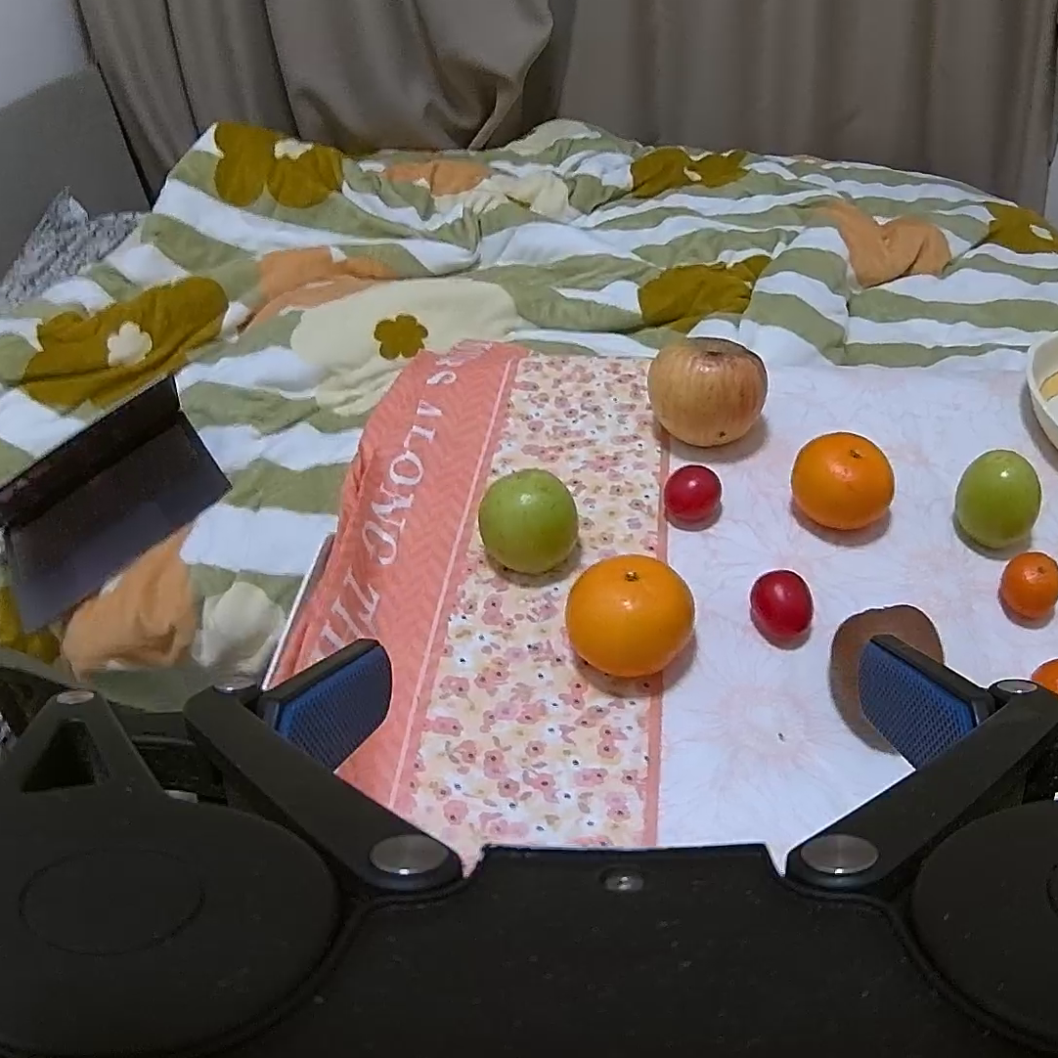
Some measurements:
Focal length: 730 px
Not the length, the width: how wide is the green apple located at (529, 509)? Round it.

2 inches

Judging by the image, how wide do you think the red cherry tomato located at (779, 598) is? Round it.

1 inch

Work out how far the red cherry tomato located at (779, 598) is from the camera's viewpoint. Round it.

13 inches

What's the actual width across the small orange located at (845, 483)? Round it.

2 inches

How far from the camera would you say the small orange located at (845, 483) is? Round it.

15 inches

